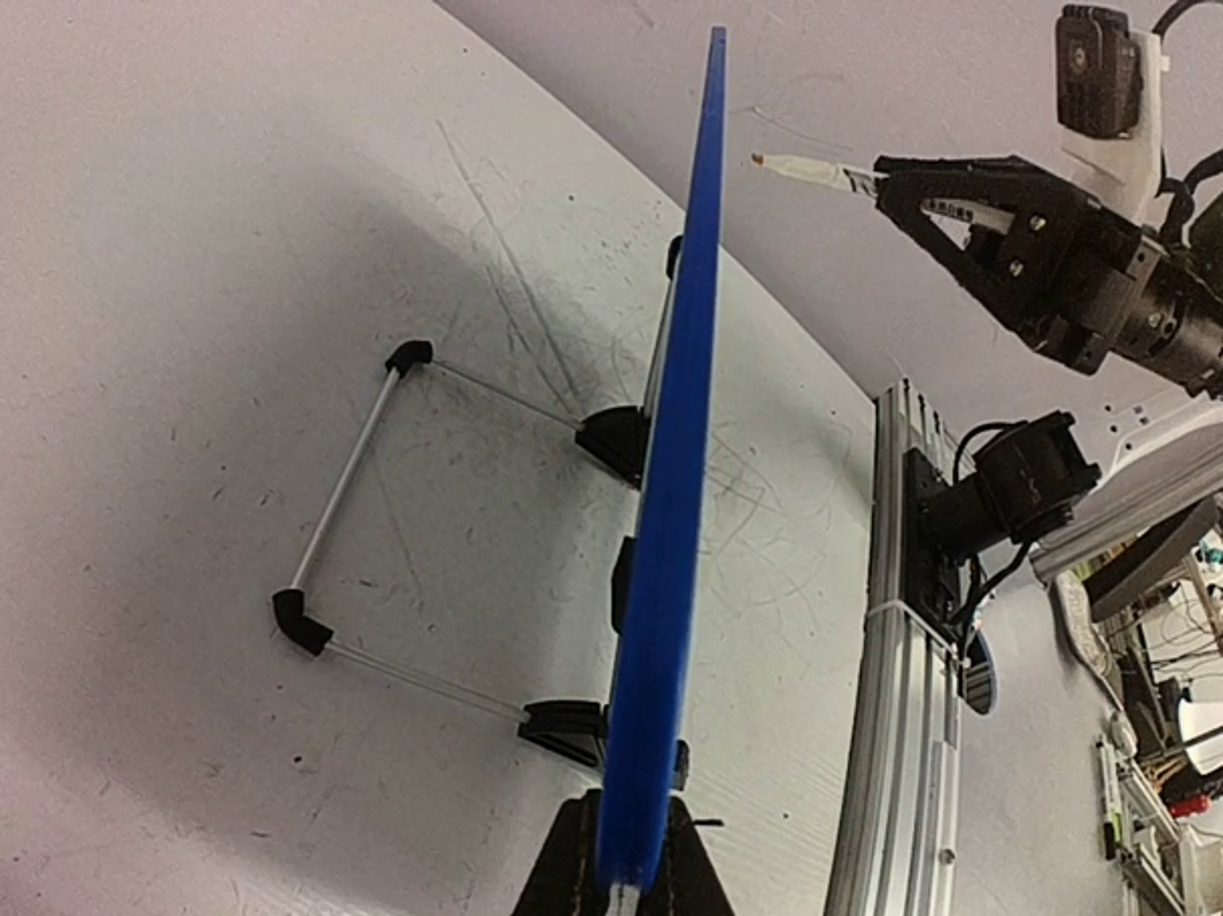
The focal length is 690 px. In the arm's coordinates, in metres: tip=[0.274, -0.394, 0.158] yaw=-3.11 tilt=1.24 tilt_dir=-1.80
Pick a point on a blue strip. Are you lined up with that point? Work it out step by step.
Blue strip: pixel (652, 646)
Spot straight below the gripper: (345, 870)
Gap right in the picture ~ -0.029 m (measured in the arm's xy plane; from this camera angle, the point appears right of the landing spot)
Gap up in the picture ~ 0.006 m
Picture right, in the arm's axes = (cos(yaw), sin(yaw)) = (cos(-3.11), sin(-3.11)) = (-1.000, -0.032)
Picture up, in the arm's axes = (-sin(yaw), cos(yaw)) = (0.032, -1.000)
Move = gap right * picture right + gap up * picture up = -0.029 * (-1.000, -0.032) + 0.006 * (0.032, -1.000) = (0.029, -0.005) m
Goal = tip + move = (0.274, -0.394) + (0.029, -0.005) = (0.303, -0.399) m
Length of the move = sqrt(0.029**2 + (-0.005)**2) = 0.029 m
Lined up (within 0.02 m)? 0.029 >= 0.02, so no
